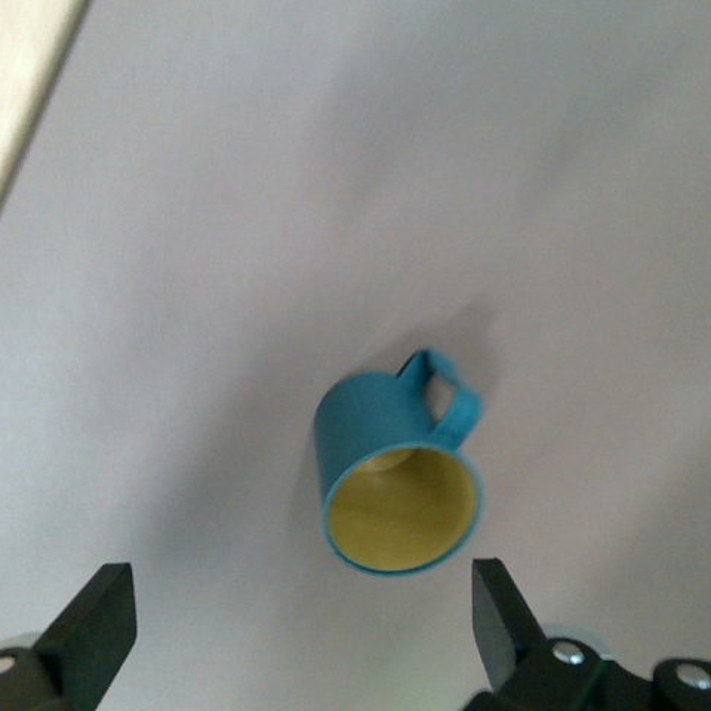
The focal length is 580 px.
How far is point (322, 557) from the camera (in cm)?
40.9
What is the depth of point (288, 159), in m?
0.308
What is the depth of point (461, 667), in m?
0.464
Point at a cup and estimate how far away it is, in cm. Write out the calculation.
Location: (394, 474)
Opposite edges: (394, 375), (408, 573)
Apparent size = sqrt((408 - 394)**2 + (573 - 375)**2) = 198 px
True size ~ 11.5 cm
Distance = focal length * true size / apparent size = 580 * 11.5 / 198 = 33.7 cm
